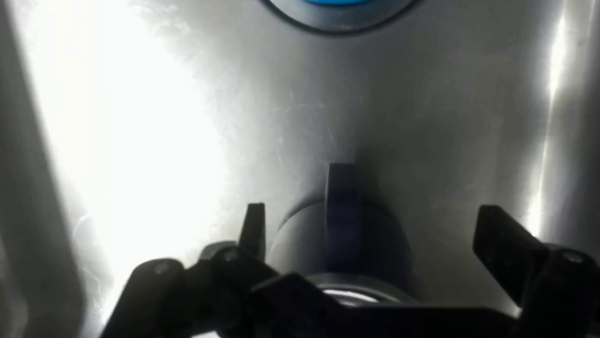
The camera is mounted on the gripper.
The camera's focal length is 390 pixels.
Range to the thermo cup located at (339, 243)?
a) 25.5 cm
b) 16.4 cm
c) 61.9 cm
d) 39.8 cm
b
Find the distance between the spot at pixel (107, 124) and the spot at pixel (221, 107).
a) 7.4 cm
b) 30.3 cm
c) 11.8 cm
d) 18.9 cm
a
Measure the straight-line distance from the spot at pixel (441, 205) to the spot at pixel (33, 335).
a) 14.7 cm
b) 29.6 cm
b
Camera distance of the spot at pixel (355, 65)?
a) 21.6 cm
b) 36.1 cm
a
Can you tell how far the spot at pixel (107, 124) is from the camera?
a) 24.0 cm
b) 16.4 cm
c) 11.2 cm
a
